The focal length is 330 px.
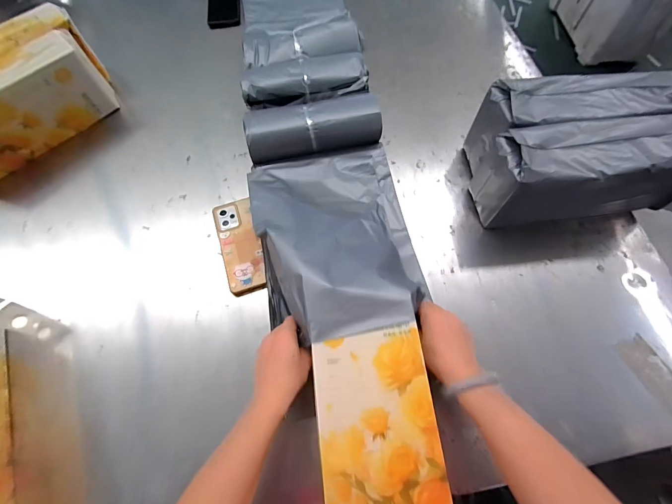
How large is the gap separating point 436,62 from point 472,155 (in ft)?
0.914

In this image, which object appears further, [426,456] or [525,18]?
[525,18]

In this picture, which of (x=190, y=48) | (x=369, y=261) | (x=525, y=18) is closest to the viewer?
(x=369, y=261)

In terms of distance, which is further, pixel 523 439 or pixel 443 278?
pixel 443 278

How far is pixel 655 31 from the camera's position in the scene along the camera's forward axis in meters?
1.620

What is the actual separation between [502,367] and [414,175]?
34.1 cm

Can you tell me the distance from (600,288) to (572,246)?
7.5cm

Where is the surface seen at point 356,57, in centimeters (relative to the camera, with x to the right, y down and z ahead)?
(3.9, -36.6, 62.6)

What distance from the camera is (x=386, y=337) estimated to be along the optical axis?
389 mm

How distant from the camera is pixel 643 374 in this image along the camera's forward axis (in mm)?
460

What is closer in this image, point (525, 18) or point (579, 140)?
point (579, 140)

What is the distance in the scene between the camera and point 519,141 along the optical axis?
0.438 meters

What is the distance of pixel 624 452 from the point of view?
41.9cm

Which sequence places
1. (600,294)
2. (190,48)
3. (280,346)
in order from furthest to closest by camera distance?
(190,48) > (600,294) > (280,346)

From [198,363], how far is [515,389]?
442 mm

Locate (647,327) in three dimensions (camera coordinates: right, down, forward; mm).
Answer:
(445, 108, 475)

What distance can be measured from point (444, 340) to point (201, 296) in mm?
361

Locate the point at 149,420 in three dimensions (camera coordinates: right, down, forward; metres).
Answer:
(-0.250, 0.225, 0.444)

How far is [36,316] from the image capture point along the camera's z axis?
22.72 inches

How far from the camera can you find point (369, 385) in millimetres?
370

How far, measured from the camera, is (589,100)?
48.4cm

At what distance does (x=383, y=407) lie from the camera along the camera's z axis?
0.362 m

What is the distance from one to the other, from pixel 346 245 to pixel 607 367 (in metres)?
0.401
